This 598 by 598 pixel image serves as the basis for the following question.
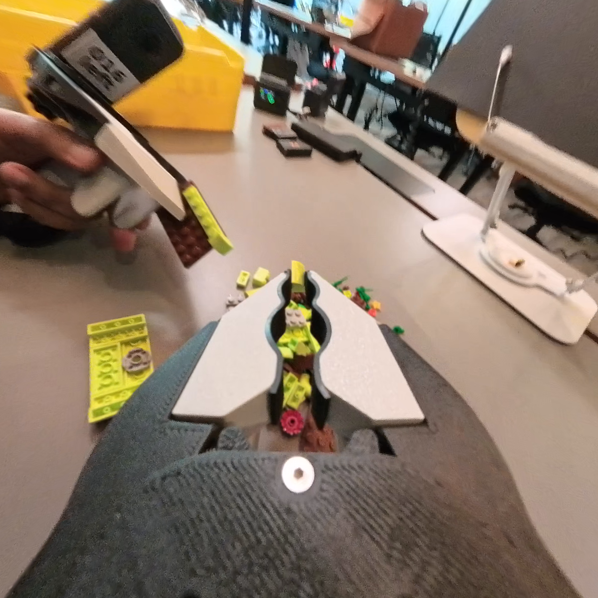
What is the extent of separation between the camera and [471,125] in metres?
0.305

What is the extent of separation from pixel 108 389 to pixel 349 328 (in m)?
0.148

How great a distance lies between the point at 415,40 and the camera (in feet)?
5.893

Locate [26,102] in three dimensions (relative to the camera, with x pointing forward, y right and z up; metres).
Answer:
(0.302, -0.322, 0.232)

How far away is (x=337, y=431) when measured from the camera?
0.076m

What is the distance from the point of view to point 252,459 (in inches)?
2.07

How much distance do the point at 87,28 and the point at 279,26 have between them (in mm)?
2989

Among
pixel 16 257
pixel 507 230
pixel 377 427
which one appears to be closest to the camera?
pixel 377 427

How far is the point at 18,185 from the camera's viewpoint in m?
0.167

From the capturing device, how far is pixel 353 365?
0.256ft

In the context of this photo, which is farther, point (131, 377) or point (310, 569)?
point (131, 377)

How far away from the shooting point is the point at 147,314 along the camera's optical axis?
0.638ft

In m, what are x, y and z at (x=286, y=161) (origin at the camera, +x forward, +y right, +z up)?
(0.425, -0.020, 0.229)

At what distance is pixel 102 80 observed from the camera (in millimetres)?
202

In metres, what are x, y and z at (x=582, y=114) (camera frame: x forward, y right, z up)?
(0.237, 0.263, 0.172)

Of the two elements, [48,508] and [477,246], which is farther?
[477,246]

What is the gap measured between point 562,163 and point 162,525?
36.3 cm

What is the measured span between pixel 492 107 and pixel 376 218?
164 millimetres

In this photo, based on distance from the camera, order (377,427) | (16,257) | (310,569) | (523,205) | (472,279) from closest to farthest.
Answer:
1. (310,569)
2. (377,427)
3. (16,257)
4. (472,279)
5. (523,205)

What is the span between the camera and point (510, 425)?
20.9 centimetres

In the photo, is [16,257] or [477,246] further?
[477,246]

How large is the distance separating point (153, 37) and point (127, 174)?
129 mm

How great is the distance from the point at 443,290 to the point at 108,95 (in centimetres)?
37.6
